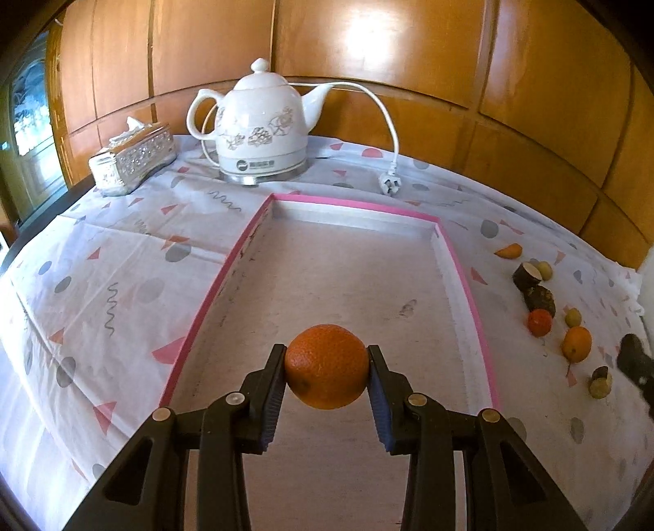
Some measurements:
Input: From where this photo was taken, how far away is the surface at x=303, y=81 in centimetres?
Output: I'd estimate 35.3 centimeters.
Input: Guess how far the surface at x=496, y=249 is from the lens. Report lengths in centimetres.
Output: 27.7 centimeters, roughly.
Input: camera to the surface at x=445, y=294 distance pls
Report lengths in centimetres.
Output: 20.4 centimeters.
